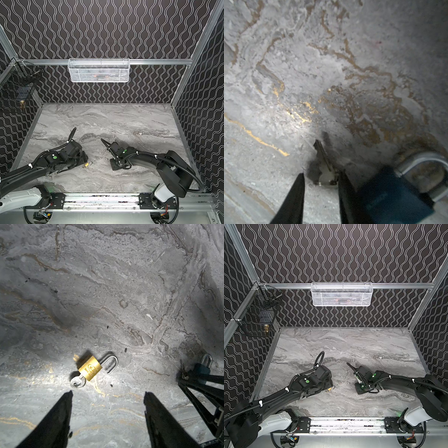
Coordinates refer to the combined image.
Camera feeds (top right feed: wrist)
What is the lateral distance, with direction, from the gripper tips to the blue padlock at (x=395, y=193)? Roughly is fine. right 5 cm
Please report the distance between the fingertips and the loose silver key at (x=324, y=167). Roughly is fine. 1 cm
